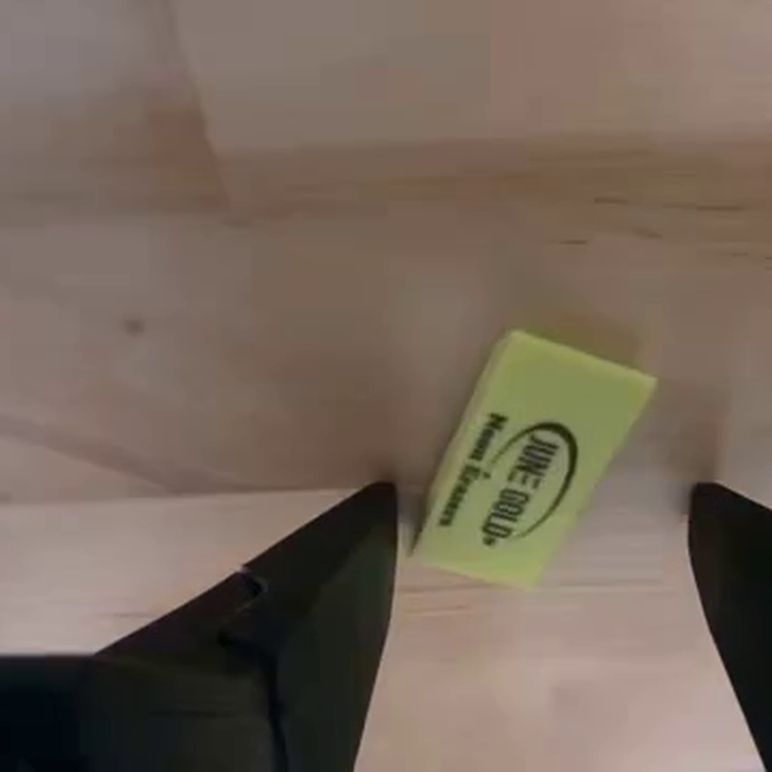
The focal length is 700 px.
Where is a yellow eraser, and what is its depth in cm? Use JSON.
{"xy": [530, 455], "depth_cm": 10.0}
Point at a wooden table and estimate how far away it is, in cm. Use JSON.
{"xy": [65, 322], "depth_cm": 9.2}
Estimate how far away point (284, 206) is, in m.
0.081
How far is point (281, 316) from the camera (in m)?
0.090
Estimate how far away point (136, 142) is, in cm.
7.7
